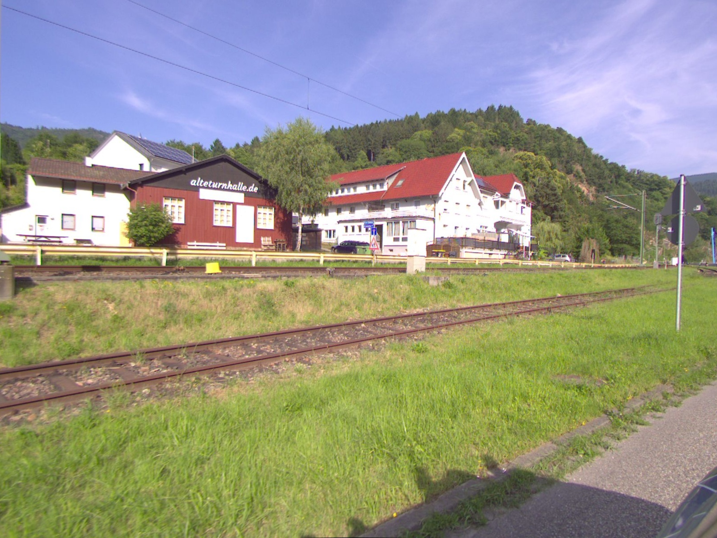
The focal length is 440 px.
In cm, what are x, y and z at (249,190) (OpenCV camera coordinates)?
(-934, -648, 3783)

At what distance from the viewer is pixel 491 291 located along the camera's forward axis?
17.3 m

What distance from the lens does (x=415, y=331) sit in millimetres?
9098

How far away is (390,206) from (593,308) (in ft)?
129

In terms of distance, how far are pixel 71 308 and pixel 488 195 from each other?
52.8 m

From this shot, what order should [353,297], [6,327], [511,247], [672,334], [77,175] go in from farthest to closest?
[511,247] > [77,175] > [353,297] > [672,334] > [6,327]

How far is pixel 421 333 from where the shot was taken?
29.3ft

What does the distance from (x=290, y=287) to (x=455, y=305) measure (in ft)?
17.4

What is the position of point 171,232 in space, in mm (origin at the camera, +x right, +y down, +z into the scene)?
(-14573, -2784, 34505)

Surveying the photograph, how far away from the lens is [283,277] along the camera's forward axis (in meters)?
12.5

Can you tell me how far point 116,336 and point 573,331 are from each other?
862 centimetres

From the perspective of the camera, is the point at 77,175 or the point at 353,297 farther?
the point at 77,175

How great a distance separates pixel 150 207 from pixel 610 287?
98.7ft

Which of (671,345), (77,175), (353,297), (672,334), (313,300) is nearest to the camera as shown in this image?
(671,345)

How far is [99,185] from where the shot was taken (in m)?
35.7

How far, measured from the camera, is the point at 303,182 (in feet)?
113

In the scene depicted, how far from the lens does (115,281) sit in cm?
914

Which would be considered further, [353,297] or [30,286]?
[353,297]

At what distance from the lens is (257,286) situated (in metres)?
10.7

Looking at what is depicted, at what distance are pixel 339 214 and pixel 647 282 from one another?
33.2 metres

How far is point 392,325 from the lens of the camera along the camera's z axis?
33.8 feet

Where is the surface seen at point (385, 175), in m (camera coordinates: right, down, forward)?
(3.19, -10.68, 52.78)
